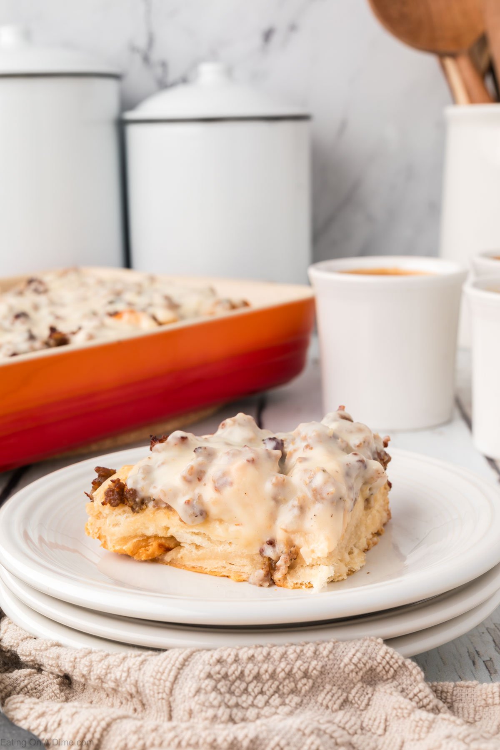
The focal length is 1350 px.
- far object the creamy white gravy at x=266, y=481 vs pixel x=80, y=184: Pixel x=80, y=184
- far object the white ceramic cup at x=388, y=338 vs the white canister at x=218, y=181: The white canister
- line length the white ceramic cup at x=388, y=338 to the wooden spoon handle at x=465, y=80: 23.7 cm
